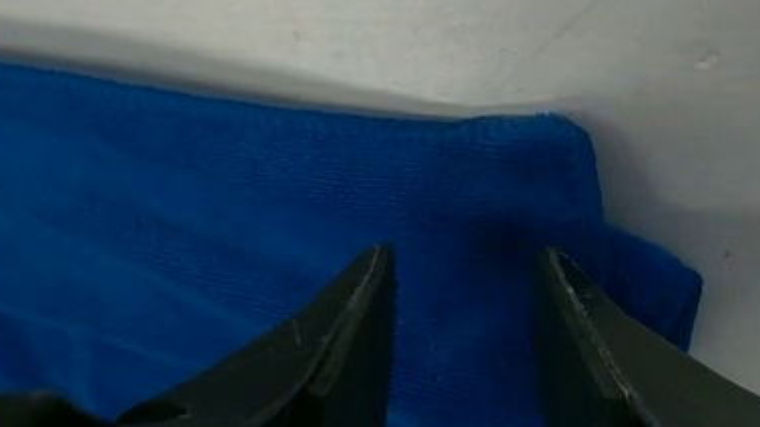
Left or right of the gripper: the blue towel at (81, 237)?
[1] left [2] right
1

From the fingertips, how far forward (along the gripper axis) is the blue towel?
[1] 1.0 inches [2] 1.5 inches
2

